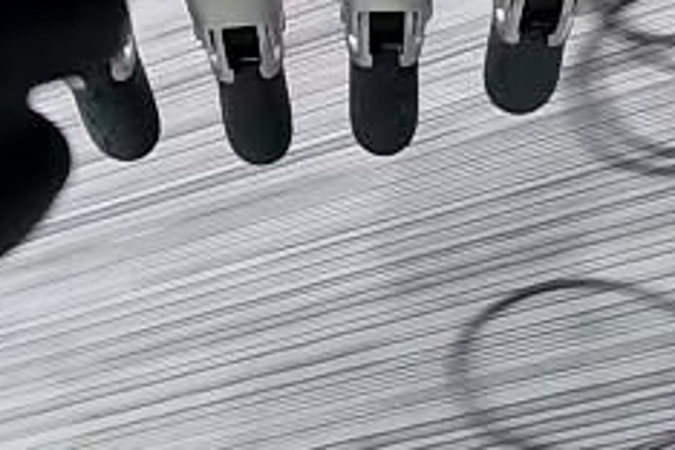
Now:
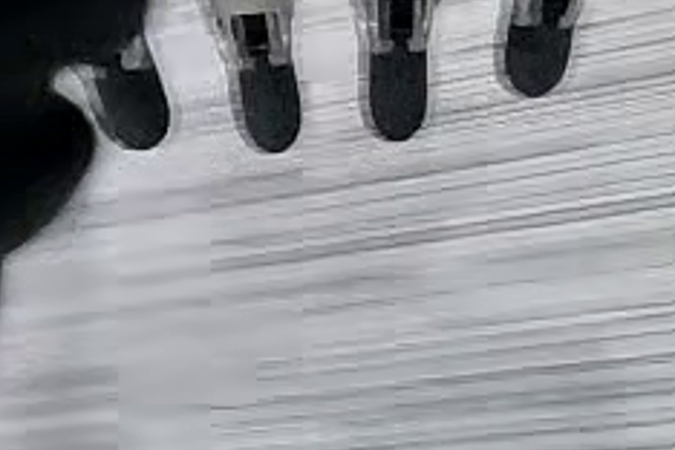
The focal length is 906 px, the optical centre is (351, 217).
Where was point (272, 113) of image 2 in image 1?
on the gripper
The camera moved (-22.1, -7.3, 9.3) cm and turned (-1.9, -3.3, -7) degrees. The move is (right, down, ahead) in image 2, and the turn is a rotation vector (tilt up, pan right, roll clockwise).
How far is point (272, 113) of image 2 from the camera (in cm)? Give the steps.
Match in image 1: it moves with the camera, so can't triangulate
Estimated depth ≈ 19.5 cm
